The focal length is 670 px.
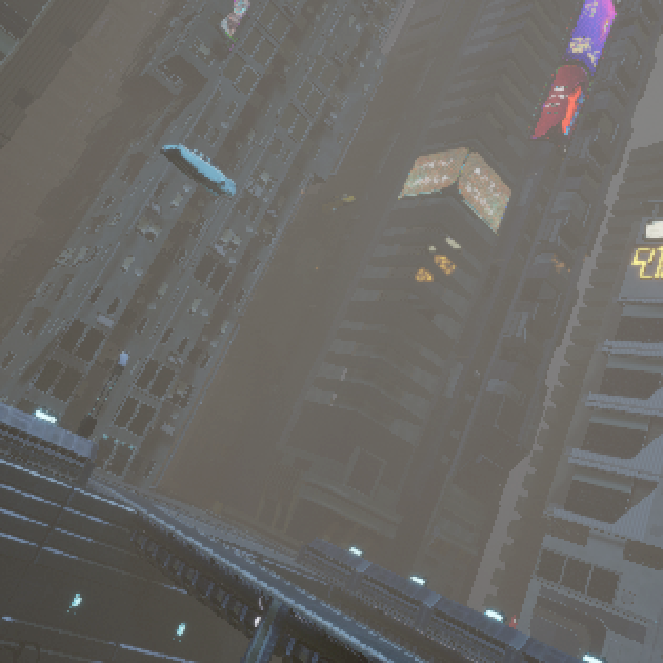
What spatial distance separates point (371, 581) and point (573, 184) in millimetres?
52873

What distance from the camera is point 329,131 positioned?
60920 millimetres

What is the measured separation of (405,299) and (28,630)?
1758 inches

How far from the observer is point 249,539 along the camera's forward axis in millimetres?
49201

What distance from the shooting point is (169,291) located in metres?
52.7

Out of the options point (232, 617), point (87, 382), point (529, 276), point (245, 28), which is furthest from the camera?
point (529, 276)

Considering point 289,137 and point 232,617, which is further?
point 289,137

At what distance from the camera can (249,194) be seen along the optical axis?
5463 cm

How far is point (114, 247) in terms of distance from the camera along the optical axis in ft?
159

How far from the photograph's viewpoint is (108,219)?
173 ft

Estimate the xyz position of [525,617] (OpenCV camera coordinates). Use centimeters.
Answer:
(1753, 2543, 6084)

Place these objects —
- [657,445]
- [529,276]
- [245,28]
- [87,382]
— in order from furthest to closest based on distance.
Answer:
1. [529,276]
2. [657,445]
3. [245,28]
4. [87,382]

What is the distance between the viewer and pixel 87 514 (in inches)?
1357

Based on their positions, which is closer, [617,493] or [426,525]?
[617,493]

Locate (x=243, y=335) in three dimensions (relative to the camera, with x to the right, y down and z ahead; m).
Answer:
(-9.17, 0.24, 73.07)

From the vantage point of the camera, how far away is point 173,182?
50.7 meters

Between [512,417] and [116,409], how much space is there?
39.1 metres

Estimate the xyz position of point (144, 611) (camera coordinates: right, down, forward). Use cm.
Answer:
(-946, 1426, 3655)

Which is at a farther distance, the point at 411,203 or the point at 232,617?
the point at 411,203

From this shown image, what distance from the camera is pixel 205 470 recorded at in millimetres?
71119

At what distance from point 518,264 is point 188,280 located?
3859 cm

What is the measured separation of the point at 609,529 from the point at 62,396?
151 ft

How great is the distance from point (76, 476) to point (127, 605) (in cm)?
726
